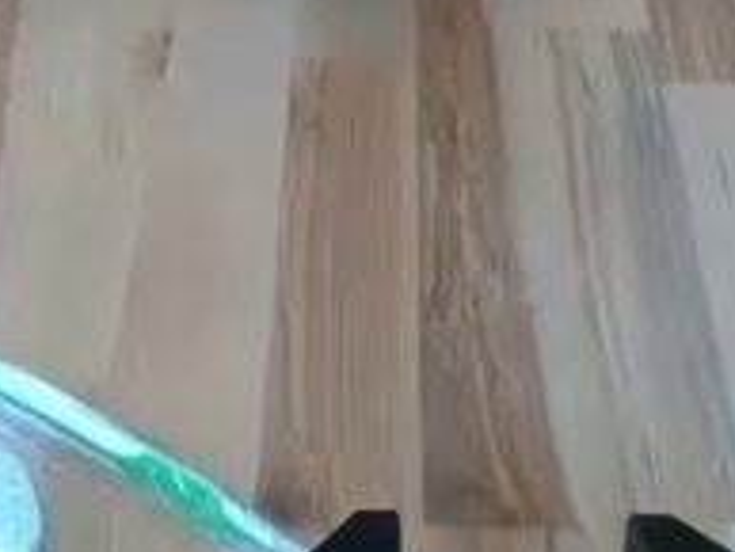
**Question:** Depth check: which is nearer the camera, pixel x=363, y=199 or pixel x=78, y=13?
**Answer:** pixel x=363, y=199

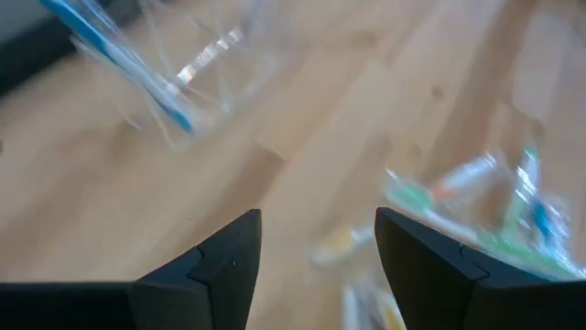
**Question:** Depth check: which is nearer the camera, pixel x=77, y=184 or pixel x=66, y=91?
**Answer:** pixel x=77, y=184

